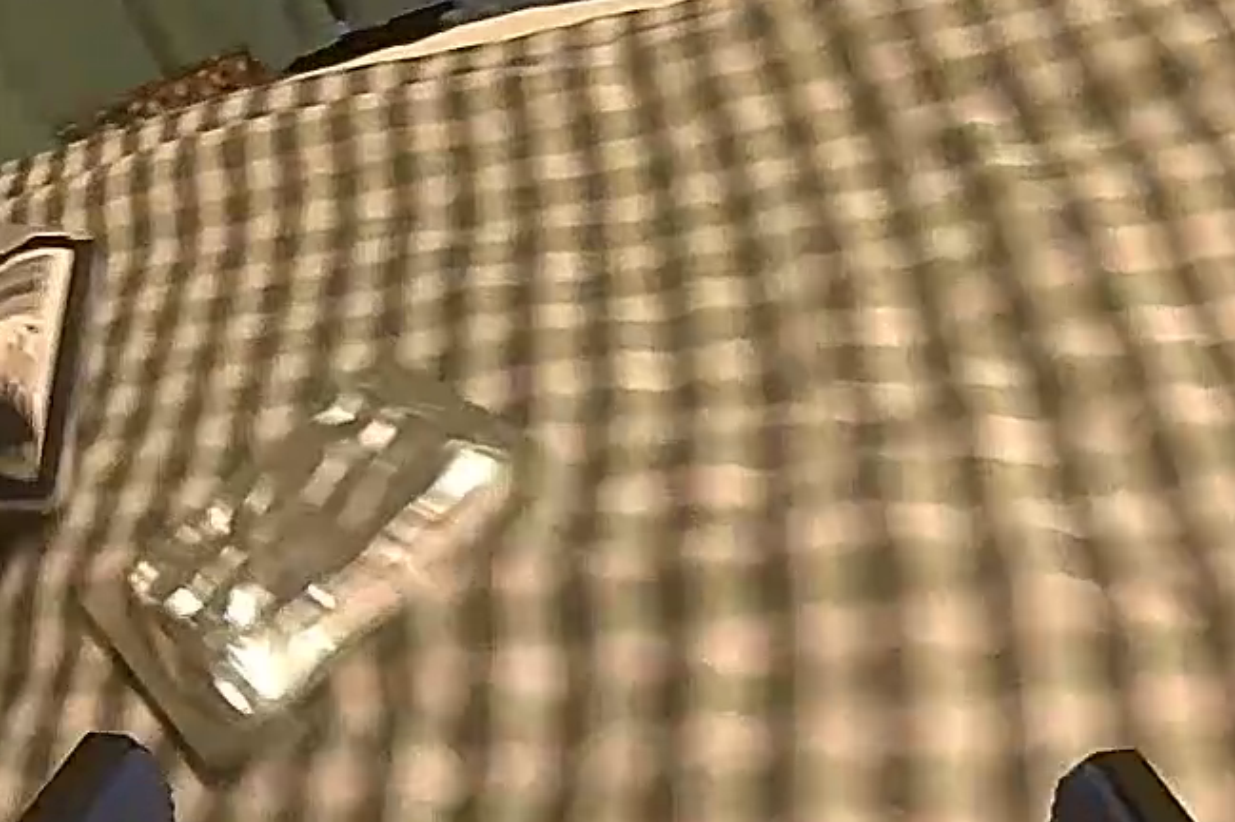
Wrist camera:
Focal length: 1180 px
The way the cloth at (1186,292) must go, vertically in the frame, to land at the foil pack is down.
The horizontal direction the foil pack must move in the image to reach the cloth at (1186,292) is right.
